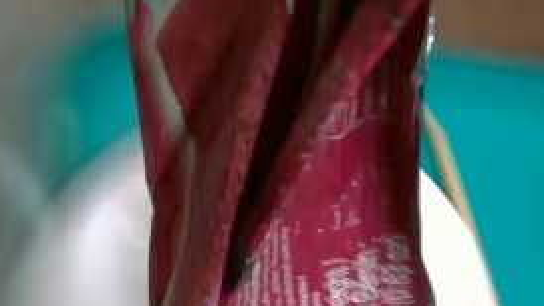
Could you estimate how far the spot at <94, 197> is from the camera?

219mm

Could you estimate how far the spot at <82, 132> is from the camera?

237mm

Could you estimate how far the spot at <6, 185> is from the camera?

225mm

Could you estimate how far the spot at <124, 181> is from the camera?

222mm

